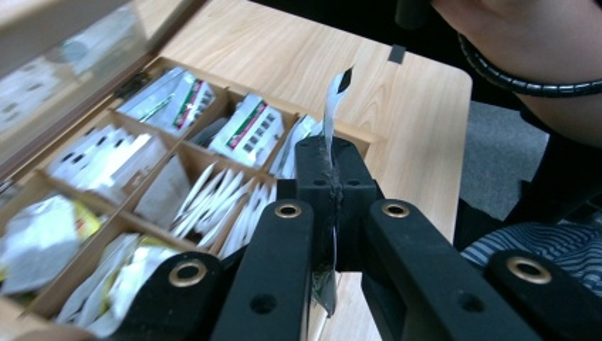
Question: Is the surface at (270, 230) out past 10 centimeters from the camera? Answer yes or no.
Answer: no

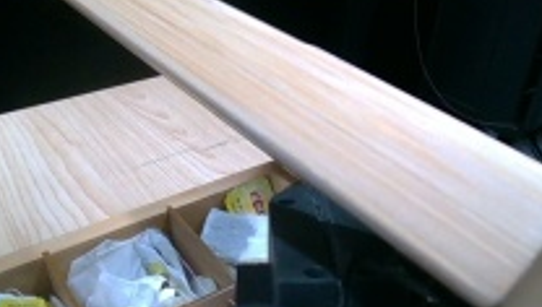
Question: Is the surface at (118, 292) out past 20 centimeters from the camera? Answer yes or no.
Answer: yes

